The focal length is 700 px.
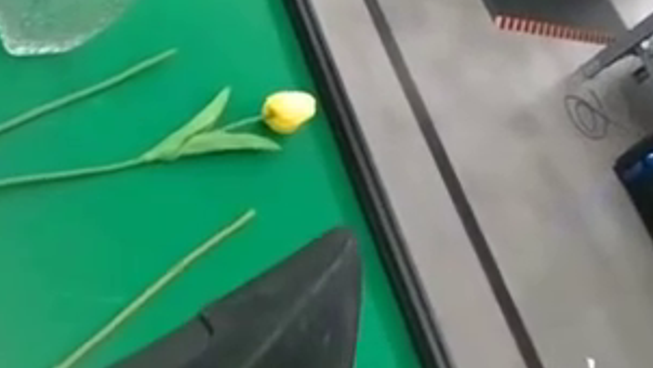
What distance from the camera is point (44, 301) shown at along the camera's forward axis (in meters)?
0.446

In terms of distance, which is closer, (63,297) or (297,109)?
(63,297)

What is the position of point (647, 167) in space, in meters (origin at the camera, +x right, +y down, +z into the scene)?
(1.331, -0.063, 2.751)

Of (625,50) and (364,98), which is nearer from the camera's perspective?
(364,98)

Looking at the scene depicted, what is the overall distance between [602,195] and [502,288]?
887 millimetres

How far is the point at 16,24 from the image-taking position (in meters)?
0.489

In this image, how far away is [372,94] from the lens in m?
2.130

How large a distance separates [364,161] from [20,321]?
0.307 meters

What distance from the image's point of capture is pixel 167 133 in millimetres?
553

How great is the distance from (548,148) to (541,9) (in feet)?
2.822

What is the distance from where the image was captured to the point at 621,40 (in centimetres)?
300.5

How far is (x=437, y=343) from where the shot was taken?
58.8 centimetres

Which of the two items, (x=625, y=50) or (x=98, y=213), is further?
(x=625, y=50)

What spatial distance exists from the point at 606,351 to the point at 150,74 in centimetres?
202.2

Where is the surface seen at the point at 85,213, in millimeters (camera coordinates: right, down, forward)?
(-150, 17, 487)

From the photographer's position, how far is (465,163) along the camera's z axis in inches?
88.02

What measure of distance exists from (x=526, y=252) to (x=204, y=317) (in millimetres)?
2228

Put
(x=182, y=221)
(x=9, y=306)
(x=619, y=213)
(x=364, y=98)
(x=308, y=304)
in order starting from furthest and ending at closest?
(x=619, y=213) > (x=364, y=98) > (x=182, y=221) > (x=9, y=306) > (x=308, y=304)

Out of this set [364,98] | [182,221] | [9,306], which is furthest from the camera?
[364,98]

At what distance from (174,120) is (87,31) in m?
0.091

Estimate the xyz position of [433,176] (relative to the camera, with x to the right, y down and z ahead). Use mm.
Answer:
(326, -23, 2106)

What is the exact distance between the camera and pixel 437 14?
260.6 centimetres

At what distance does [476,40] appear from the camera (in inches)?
105.26
